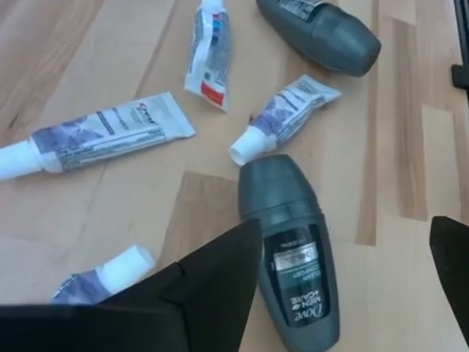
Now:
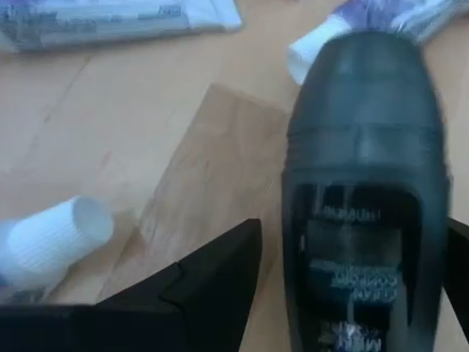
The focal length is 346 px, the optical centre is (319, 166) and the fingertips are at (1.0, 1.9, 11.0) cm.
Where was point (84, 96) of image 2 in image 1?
[108, 190]
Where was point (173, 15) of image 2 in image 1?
[157, 135]
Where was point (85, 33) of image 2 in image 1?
[107, 154]
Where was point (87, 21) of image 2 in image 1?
[109, 148]
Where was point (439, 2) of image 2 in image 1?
[305, 108]
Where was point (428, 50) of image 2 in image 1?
[303, 131]
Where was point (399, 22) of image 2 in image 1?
[286, 123]
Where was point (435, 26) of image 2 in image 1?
[305, 118]
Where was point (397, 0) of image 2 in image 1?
[283, 112]
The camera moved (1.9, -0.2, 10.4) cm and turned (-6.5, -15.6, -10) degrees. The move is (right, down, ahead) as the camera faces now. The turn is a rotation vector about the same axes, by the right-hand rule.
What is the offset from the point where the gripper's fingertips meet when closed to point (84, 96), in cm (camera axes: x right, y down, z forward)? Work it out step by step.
Same point in image 1: (108, 190)
Lens distortion: small
Without the rotation = (108, 190) rotated by (6.5, 15.6, 10) degrees = (223, 125)
Parallax in x = 223 - 84 = 139 px
Pixels from centre = 223 - 319 = -96 px
Depth = (focal length · move right - pixels from centre · move ahead) / parallax = (346 · 1.9 - (-96) · 10.4) / 139 = (657.4 - (-998.4)) / 139 = 1655.8 / 139 = 11.9 cm
Right of the camera = (x - centre x) · depth / focal length = (84 - 319) · 11.9 / 346 = -8.1 cm
Down from the camera = (y - centre y) · depth / focal length = (96 - 166) · 11.9 / 346 = -2.4 cm
Offset = (right, down, depth) - fingertips = (-8.1, -2.4, 11.9) - (1.0, 1.9, 11.0) = (-9.1, -4.3, 0.9) cm
Would the fingertips close on that exact spot? no
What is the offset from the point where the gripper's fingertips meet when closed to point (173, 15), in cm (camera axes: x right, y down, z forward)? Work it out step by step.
Same point in image 1: (157, 135)
Lens distortion: small
Without the rotation = (157, 135) rotated by (6.5, 15.6, 10) degrees = (269, 81)
Parallax in x = 269 - 173 = 96 px
Pixels from centre = 269 - 319 = -50 px
Depth = (focal length · move right - pixels from centre · move ahead) / parallax = (346 · 1.9 - (-50) · 10.4) / 96 = (657.4 - (-520)) / 96 = 1177.4 / 96 = 12.3 cm
Right of the camera = (x - centre x) · depth / focal length = (173 - 319) · 12.3 / 346 = -5.2 cm
Down from the camera = (y - centre y) · depth / focal length = (15 - 166) · 12.3 / 346 = -5.4 cm
Offset = (right, down, depth) - fingertips = (-5.2, -5.4, 12.3) - (1.0, 1.9, 11.0) = (-6.2, -7.3, 1.3) cm
Would the fingertips close on that exact spot? no
